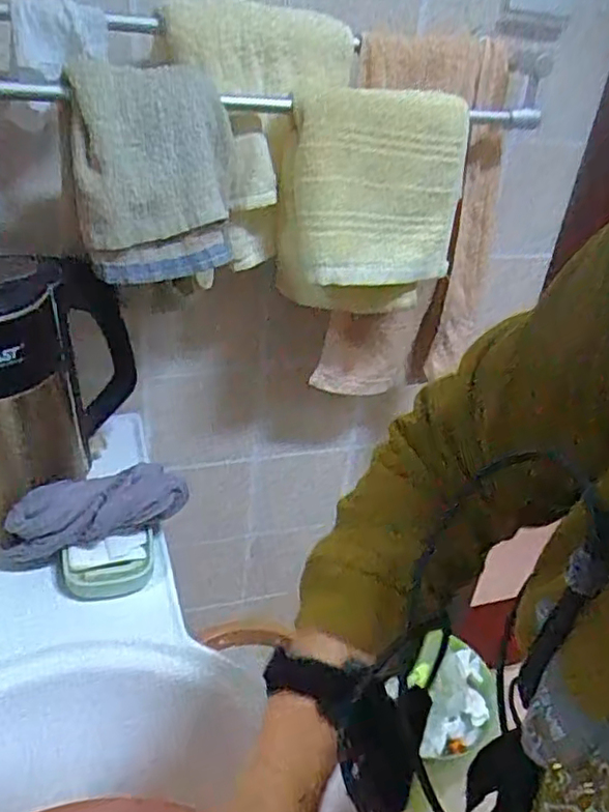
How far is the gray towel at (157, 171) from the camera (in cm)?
56.8
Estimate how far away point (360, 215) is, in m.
0.616
